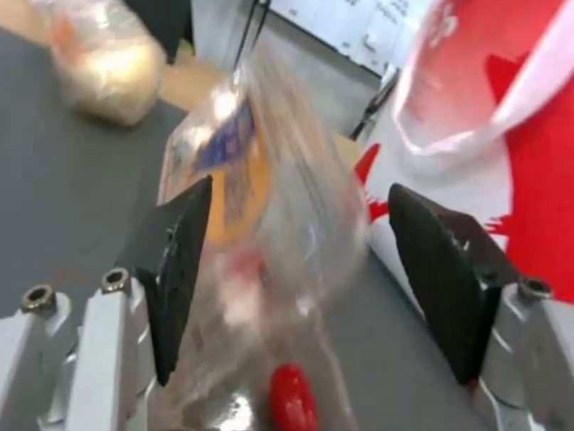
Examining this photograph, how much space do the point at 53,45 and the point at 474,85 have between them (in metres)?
0.357

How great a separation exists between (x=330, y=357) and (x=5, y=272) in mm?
194

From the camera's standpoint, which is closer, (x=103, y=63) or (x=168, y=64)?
(x=103, y=63)

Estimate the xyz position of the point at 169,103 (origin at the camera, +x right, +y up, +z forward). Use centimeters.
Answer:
(-14.2, 10.1, 41.0)

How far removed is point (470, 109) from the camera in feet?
0.927

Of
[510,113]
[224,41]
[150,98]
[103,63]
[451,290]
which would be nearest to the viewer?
[451,290]

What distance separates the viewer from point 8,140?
22.6 centimetres

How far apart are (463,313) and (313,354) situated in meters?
0.154

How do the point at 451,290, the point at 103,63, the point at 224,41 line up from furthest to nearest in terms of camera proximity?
the point at 224,41 > the point at 103,63 > the point at 451,290

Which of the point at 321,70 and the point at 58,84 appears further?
the point at 321,70

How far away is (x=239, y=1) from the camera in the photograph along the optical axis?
2694mm

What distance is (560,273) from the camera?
233 mm

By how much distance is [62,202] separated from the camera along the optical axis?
0.213m

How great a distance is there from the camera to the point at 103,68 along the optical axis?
27.1 centimetres

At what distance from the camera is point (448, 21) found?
1.031ft

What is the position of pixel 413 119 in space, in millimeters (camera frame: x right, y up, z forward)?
(120, 68, 329)

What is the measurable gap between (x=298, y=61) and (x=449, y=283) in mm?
3154

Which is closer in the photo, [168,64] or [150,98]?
[150,98]

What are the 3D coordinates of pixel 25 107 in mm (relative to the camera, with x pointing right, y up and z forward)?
(-208, 64, 261)

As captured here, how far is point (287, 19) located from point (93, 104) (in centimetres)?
268.6

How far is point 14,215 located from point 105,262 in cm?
5.3

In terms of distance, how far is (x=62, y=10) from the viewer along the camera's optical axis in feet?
0.931

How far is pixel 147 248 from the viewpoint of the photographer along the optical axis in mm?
90
